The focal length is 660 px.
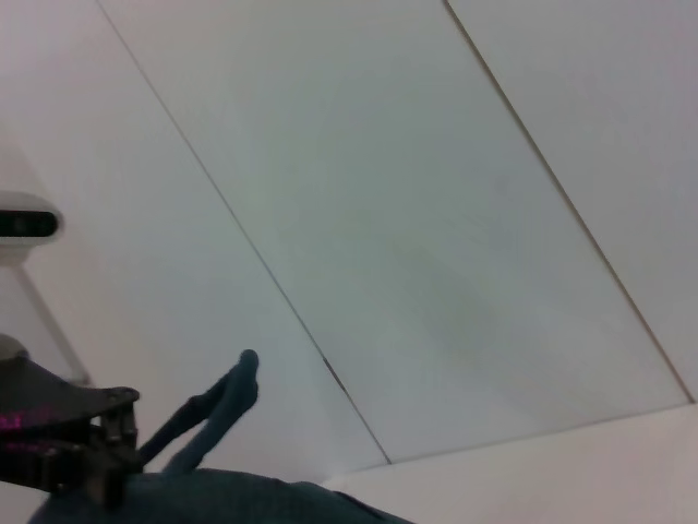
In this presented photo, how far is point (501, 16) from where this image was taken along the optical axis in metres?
0.456

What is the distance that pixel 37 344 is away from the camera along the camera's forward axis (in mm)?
1358

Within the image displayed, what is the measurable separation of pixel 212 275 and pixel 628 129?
0.545m

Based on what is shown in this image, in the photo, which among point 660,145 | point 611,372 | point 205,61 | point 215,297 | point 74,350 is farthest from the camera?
point 74,350

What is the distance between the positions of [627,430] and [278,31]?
45.0cm

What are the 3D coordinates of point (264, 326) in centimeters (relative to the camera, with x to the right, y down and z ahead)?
(-11.2, 7.5, 80.4)

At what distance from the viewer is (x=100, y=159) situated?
88.5cm

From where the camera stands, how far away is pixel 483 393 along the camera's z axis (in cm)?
61.9

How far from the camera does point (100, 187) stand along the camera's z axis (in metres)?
0.914

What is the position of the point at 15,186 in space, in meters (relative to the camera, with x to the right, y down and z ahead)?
(-0.597, -0.139, 1.169)

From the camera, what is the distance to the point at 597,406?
0.546m

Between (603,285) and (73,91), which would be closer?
(603,285)

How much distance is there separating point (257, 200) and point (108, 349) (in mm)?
569

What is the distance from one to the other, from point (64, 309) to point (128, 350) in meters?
0.209

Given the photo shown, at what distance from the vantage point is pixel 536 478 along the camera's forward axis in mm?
577

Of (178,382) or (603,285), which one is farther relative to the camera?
(178,382)

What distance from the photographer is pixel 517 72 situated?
46.5cm

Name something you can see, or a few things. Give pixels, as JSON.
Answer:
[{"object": "blue bag", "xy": [241, 497]}, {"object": "rolled handle", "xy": [219, 407]}]
